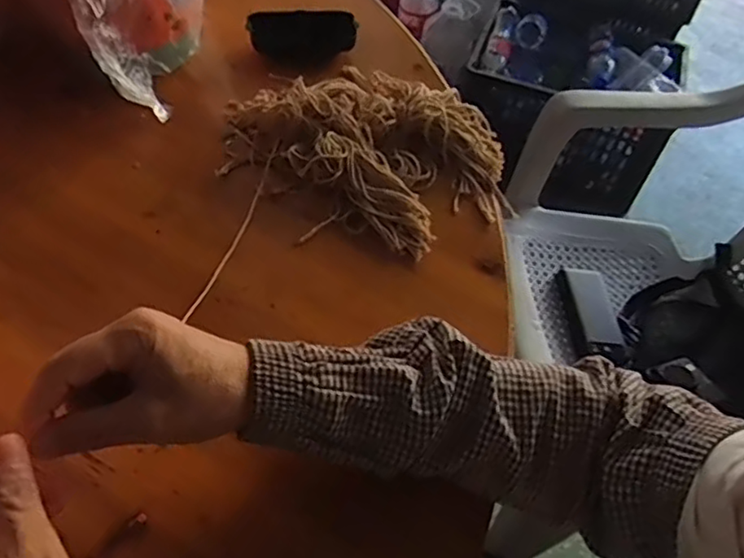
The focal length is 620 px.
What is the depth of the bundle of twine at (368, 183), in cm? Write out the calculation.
Opposite edges: (199, 294), (513, 212)
Physical size: about 28.3 cm
Size in the image = sqrt((513 - 199)^2 + (294 - 212)^2) = 325 px
Distance = focal length * physical size / size in the image = 620 * 28.3 / 325 = 54.0 cm
